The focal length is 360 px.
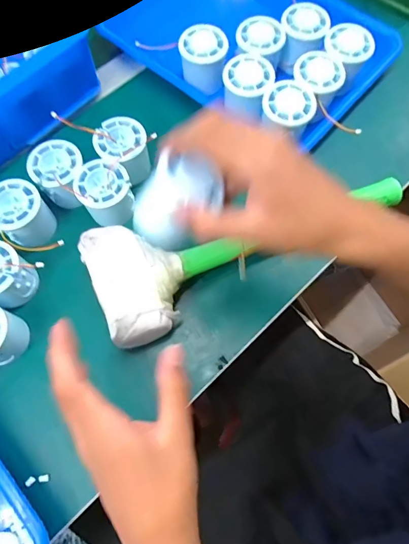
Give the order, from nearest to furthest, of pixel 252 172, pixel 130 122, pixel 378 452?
pixel 252 172 < pixel 130 122 < pixel 378 452

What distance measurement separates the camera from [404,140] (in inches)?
18.35

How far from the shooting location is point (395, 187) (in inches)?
15.41

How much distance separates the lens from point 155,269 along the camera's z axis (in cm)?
33.6

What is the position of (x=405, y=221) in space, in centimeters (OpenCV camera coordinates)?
(15.7, -4.0, 28.4)

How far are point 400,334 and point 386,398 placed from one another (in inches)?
22.56

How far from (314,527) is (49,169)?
47.6cm

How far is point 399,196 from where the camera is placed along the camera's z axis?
39.0 centimetres

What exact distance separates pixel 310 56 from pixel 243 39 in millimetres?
79

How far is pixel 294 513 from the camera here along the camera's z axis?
16.25 inches

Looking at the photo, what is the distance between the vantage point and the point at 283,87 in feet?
1.309

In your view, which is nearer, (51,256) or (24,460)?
(24,460)

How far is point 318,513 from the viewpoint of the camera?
1.315 feet

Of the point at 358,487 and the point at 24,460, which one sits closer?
the point at 24,460

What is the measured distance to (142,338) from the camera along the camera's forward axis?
0.327 m

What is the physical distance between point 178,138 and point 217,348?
0.662ft

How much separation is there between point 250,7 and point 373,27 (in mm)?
169

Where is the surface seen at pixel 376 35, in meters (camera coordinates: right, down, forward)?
(0.223, -0.308, 0.473)

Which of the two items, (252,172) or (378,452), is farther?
(378,452)

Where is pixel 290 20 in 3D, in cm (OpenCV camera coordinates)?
(10.3, -30.1, 43.5)

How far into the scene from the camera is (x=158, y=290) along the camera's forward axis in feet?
1.086

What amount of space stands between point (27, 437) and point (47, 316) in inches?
4.70

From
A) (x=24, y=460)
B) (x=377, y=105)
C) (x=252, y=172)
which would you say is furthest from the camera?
(x=377, y=105)
